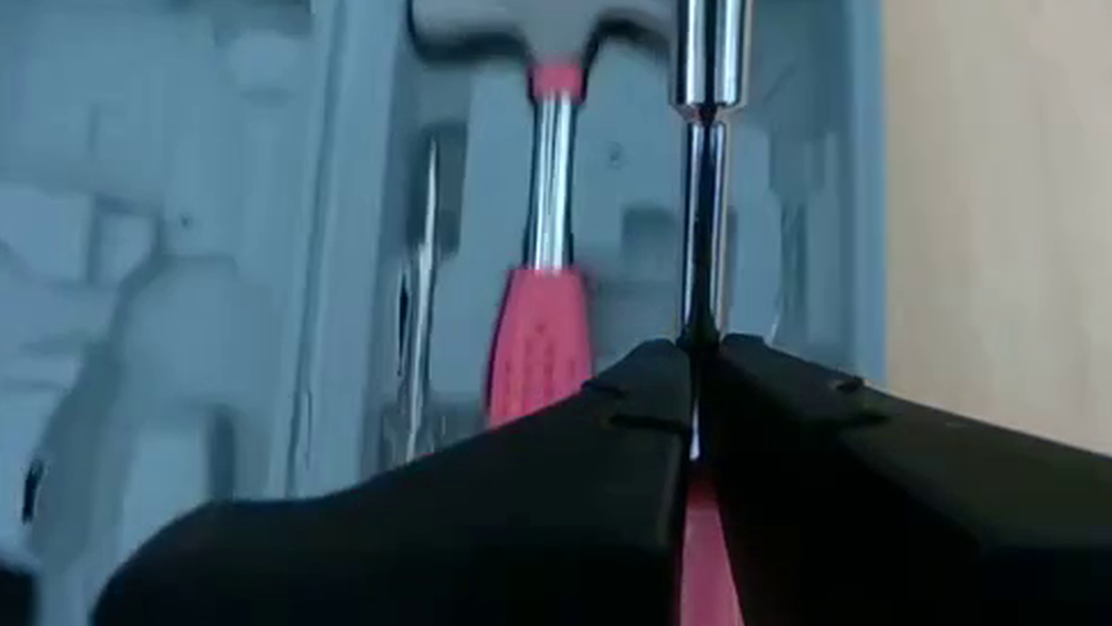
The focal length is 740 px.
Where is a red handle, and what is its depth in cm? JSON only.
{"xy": [542, 336], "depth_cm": 16.8}
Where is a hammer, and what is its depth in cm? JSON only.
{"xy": [549, 10], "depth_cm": 18.4}
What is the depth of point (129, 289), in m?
0.186
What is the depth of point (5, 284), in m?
0.187
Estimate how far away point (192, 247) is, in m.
0.186
